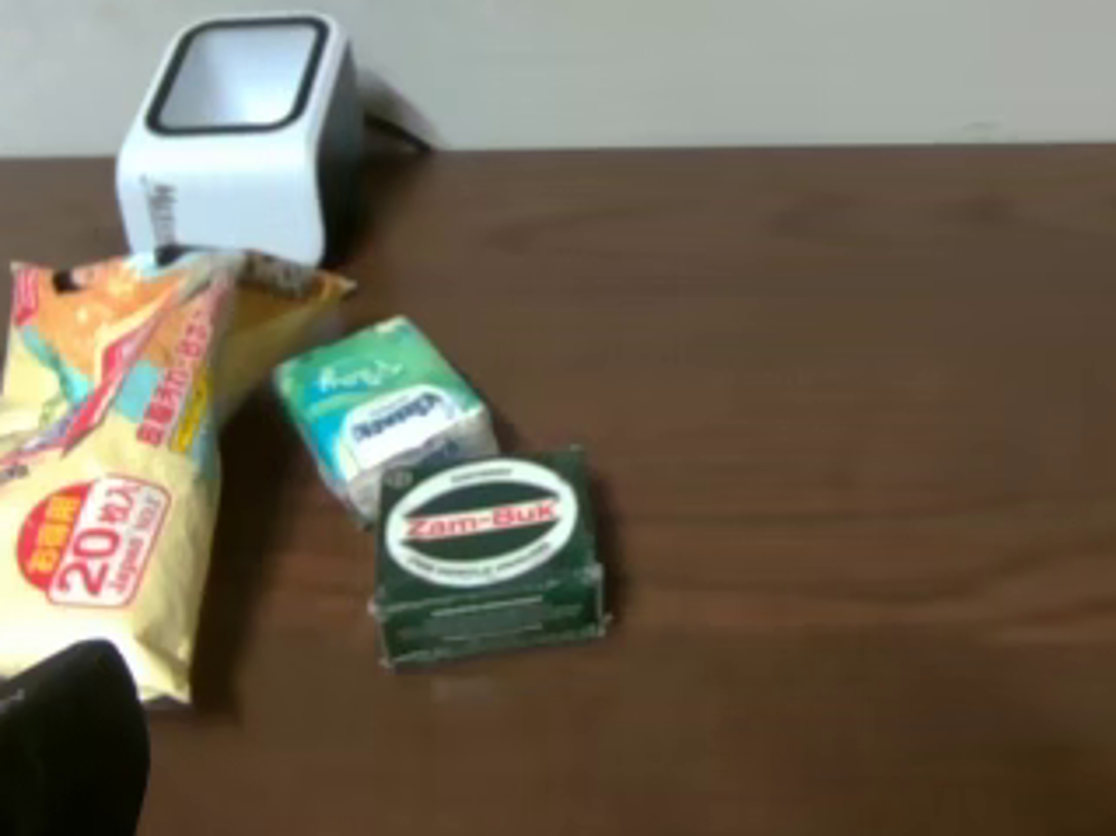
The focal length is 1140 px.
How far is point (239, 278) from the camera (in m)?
0.383
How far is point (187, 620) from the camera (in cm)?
30.0
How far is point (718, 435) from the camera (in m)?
0.396
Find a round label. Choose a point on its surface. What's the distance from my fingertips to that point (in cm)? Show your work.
Where the fingertips would meet: pixel (697, 737), depth: about 9.5 cm
Round label: pixel (481, 522), depth: about 32.6 cm
Ahead = object depth - fingertip depth = 32.6 - 9.5 = 23.1 cm
Right of the fingertips: about -6.3 cm
Down from the fingertips: about 2.3 cm
Distance = sqrt(ahead^2 + right^2 + down^2) = sqrt(23.1^2 + (-6.3)^2 + 2.3^2) = 24.1 cm
